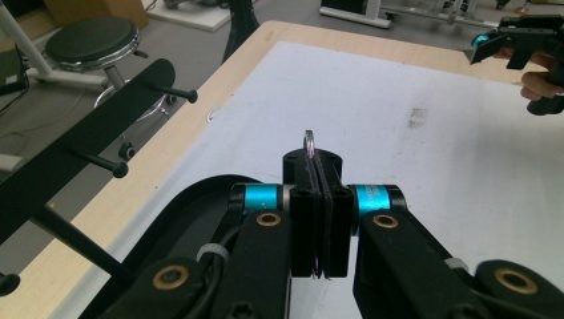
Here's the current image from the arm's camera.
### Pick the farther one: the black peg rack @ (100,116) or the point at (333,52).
the point at (333,52)

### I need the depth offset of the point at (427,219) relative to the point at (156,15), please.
approximately -175.0 centimetres

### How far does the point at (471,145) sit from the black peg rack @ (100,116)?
approximately 44.0 centimetres

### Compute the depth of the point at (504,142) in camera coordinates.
approximately 40.4 centimetres

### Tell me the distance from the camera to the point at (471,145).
approximately 40.2 centimetres

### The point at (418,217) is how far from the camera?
approximately 33.6 centimetres

